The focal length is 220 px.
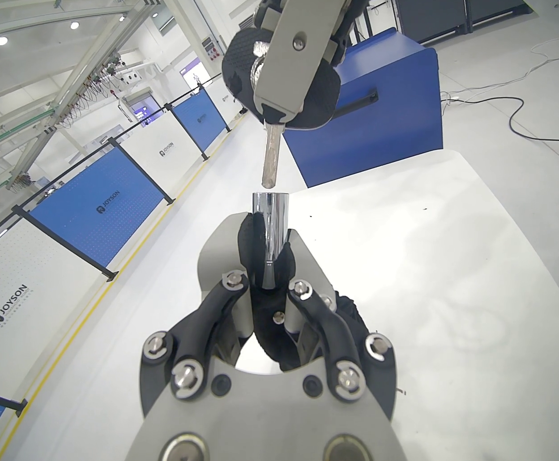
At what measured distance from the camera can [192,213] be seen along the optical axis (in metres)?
2.68

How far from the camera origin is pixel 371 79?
515 millimetres

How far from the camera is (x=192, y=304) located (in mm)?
1468

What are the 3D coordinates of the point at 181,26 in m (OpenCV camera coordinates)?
(-2.046, -4.279, 4.184)

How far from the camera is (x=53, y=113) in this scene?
4.20 m

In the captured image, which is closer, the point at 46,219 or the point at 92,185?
the point at 46,219

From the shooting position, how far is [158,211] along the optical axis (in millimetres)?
3257

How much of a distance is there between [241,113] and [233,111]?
0.51 m

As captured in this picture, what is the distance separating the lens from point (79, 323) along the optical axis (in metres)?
2.07

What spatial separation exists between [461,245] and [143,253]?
9.778 ft

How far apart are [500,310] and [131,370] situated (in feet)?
5.95

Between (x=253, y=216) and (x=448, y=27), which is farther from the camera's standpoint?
(x=448, y=27)

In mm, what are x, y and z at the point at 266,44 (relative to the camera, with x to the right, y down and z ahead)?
(-6, -84, 95)

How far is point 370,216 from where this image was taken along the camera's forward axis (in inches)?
19.06

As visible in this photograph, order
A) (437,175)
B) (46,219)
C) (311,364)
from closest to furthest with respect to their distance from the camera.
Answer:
(311,364), (437,175), (46,219)

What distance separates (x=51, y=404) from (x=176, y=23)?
6.80 m

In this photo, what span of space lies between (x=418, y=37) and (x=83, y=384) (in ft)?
18.32

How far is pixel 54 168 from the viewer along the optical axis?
13.412 ft

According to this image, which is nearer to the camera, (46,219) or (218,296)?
(218,296)

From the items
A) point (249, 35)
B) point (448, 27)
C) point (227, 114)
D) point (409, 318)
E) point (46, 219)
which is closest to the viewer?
point (249, 35)

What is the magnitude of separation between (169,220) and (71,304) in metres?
1.45

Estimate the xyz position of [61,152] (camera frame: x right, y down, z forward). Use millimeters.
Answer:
(-4772, -1711, 4215)

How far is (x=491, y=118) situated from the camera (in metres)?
1.44
